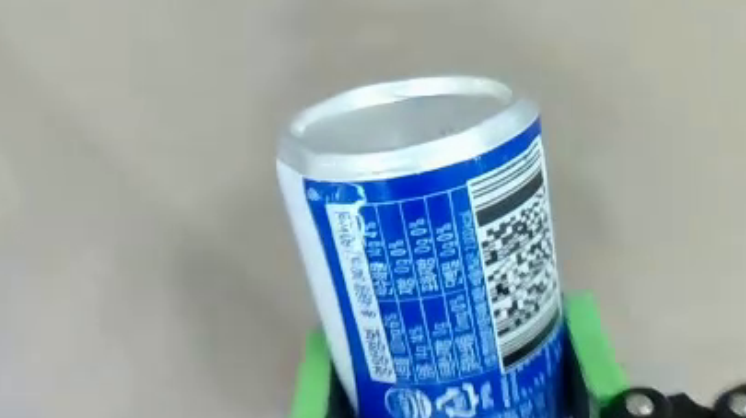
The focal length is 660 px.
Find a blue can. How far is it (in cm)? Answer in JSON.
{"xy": [413, 181], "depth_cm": 10.2}
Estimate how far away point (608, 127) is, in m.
0.22
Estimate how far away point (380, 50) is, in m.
0.20
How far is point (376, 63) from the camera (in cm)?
20.4
